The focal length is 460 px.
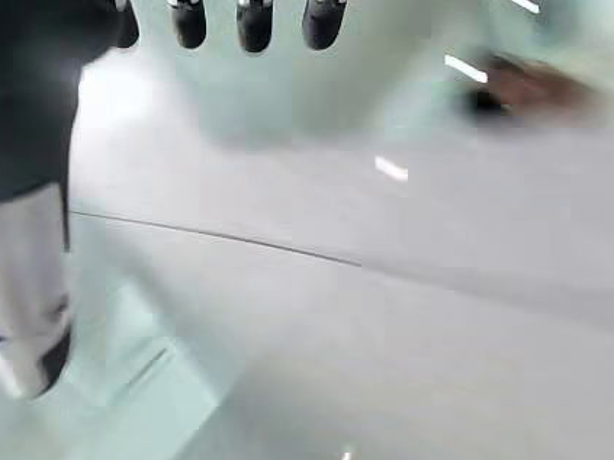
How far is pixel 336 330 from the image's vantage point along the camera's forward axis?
33.97 inches

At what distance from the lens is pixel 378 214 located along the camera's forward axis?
0.64m

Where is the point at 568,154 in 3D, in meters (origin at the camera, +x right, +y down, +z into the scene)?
(0.220, -0.066, 0.442)

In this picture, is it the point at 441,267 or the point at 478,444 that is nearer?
the point at 441,267

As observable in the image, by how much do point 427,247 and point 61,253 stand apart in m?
0.58

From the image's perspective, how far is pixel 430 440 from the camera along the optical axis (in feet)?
2.90

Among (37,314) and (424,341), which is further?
(424,341)

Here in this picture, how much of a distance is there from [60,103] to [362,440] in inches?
44.05

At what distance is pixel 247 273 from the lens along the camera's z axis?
0.94 metres

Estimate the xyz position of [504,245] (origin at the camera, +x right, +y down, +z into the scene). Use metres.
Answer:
(0.209, 0.017, 0.546)

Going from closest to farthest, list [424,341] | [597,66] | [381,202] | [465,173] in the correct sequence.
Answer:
1. [597,66]
2. [465,173]
3. [381,202]
4. [424,341]

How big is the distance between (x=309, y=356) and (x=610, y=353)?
553 mm

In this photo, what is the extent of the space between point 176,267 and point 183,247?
4.67 inches

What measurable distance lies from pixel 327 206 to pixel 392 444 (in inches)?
22.69

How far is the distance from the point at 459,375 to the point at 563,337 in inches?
7.59

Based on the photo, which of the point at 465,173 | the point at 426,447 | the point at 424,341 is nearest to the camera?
the point at 465,173

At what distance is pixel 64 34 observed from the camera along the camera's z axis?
2.19 inches

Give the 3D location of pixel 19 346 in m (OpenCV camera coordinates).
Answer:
(-0.050, 0.020, 0.073)

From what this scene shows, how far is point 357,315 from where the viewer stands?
31.24 inches

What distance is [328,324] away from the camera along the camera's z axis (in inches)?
34.13

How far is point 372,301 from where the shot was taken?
29.39 inches

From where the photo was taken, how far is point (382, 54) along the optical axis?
1.632 feet

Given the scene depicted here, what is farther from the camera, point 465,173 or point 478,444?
point 478,444
